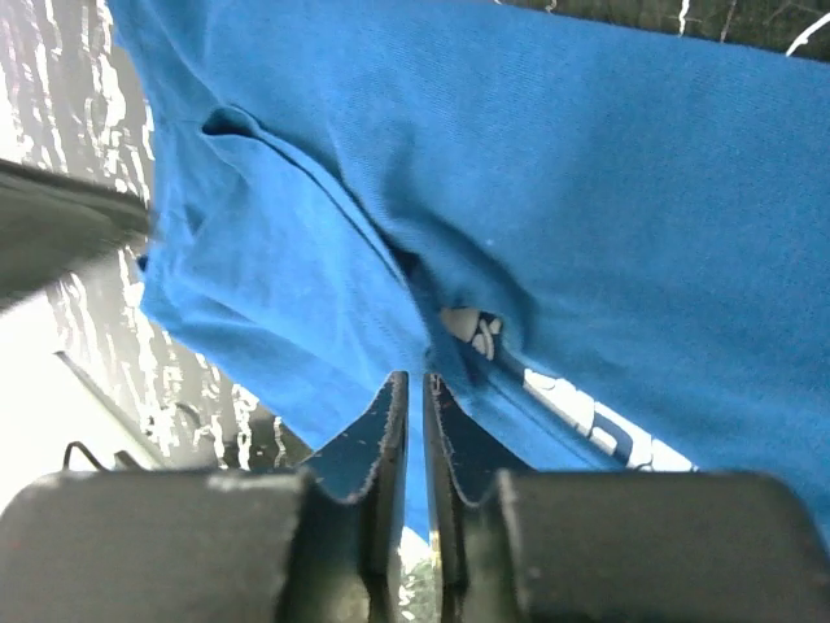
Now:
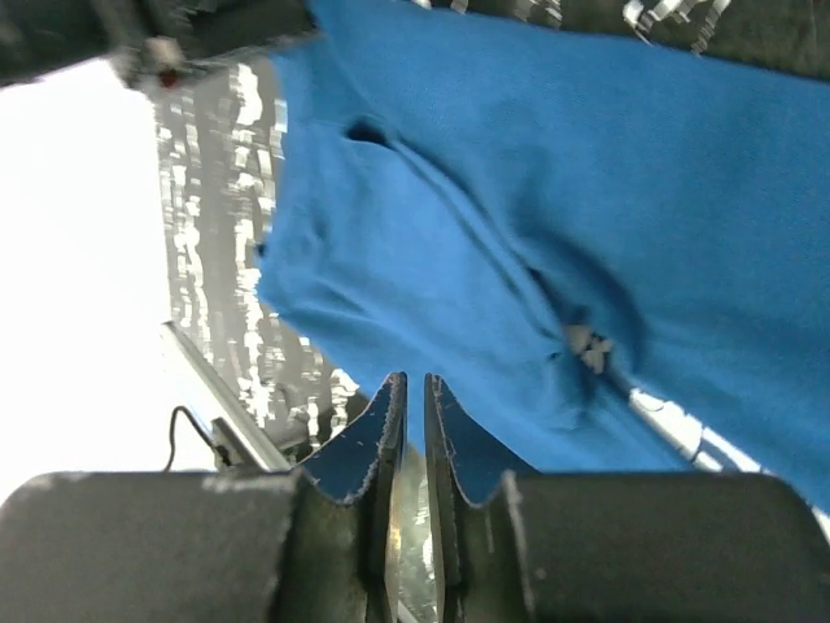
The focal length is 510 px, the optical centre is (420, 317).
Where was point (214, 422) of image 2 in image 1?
[117, 455]
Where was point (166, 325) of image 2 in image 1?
[57, 355]
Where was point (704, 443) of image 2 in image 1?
[598, 417]
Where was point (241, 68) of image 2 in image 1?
[101, 62]
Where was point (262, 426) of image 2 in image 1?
[167, 454]
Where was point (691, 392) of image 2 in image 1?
[580, 366]
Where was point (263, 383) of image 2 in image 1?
[163, 407]
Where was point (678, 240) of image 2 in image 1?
[550, 209]
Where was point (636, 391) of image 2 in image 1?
[528, 371]
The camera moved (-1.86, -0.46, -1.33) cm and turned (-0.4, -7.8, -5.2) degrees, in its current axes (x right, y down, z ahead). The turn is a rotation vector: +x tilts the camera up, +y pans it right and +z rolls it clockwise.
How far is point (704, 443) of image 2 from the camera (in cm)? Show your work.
Match in image 1: (598, 417)
Lens distortion: small
Without the rotation = (598, 417) rotated by (0.4, 7.8, 5.2) degrees = (669, 439)
Disparity in x = 669 - 704 = -35 px
Pixels from centre = 669 - 420 = 249 px
Depth = (focal length * move right - pixels from centre * move ahead) / disparity = (510 * (-1.86) - 249 * (-1.33)) / (-35) = (-948.6 - (-331.17)) / (-35) = -617.43 / (-35) = 17.6 cm
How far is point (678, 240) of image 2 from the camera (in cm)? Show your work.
Match in image 1: (550, 209)
Lens distortion: small
Without the rotation = (550, 209) rotated by (0.4, 7.8, 5.2) degrees = (637, 216)
Disparity in x = 637 - 678 = -41 px
Pixels from centre = 637 - 420 = 217 px
Depth = (focal length * move right - pixels from centre * move ahead) / disparity = (510 * (-1.86) - 217 * (-1.33)) / (-41) = (-948.6 - (-288.61)) / (-41) = -659.99 / (-41) = 16.1 cm
